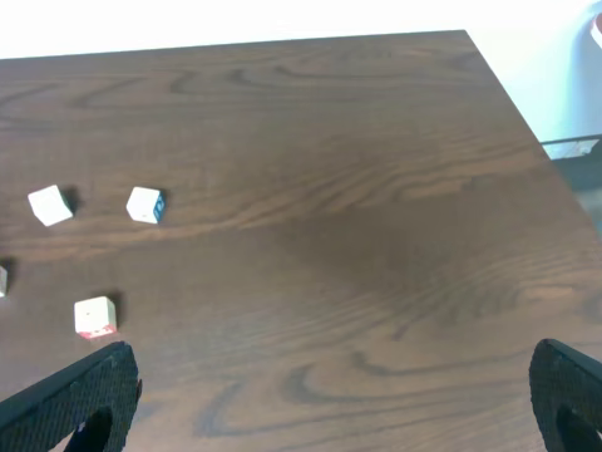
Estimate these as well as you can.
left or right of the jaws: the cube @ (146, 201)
It's left for the cube @ (146, 201).
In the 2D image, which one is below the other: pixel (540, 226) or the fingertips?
In the 2D image, the fingertips are below pixel (540, 226).
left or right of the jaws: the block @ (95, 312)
It's left for the block @ (95, 312).
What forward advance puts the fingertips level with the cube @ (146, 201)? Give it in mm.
Estimated 372 mm.
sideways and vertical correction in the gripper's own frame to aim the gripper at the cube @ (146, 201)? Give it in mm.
You'd move 216 mm left and 103 mm down.
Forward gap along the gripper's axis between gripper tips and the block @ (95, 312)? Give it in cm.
About 26 cm.
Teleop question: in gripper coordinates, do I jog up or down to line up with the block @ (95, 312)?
It's down in the gripper's frame.
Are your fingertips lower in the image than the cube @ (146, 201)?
Yes.
